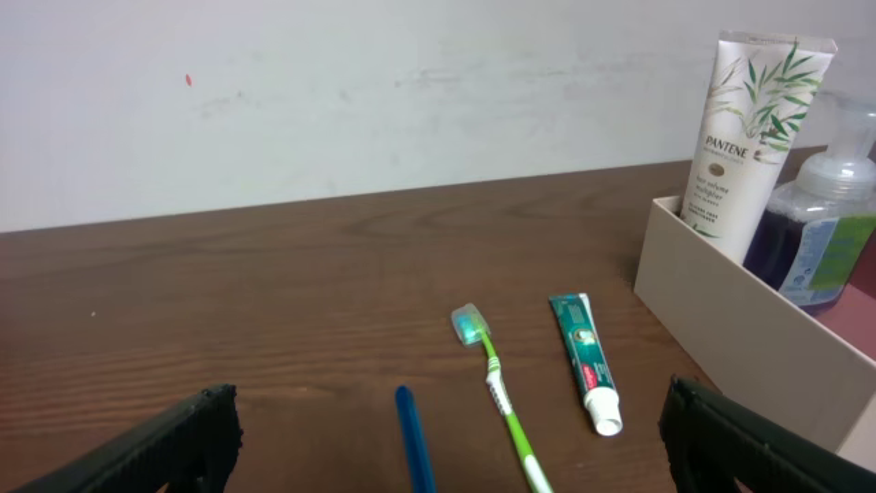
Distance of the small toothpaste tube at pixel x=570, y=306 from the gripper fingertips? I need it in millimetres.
292

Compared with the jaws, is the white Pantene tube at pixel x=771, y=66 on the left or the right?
right

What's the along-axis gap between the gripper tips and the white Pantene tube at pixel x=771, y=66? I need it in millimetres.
209

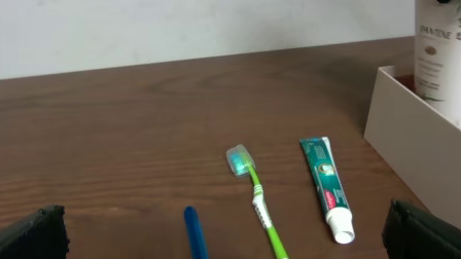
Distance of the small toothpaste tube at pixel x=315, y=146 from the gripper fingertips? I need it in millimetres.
292

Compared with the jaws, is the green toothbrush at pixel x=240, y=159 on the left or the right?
right

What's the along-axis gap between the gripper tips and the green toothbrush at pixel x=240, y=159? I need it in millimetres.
228

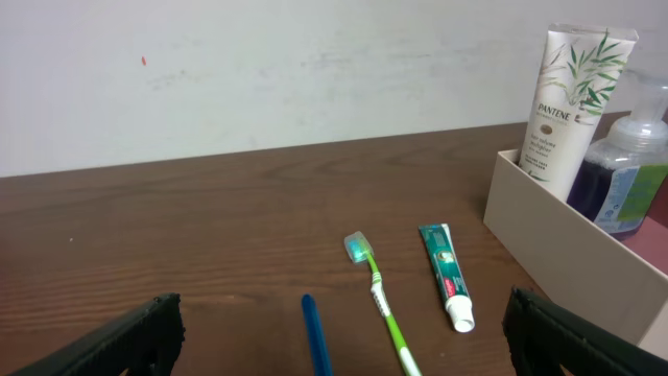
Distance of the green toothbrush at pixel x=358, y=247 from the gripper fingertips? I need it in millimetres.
270

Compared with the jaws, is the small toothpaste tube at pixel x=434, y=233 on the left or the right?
right

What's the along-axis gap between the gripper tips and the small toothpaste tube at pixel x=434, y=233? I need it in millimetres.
238

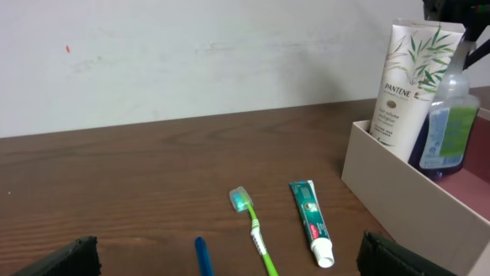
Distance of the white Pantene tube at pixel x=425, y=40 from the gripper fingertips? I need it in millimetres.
288

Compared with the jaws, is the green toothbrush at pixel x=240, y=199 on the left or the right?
right

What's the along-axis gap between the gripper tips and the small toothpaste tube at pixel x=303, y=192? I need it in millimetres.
226

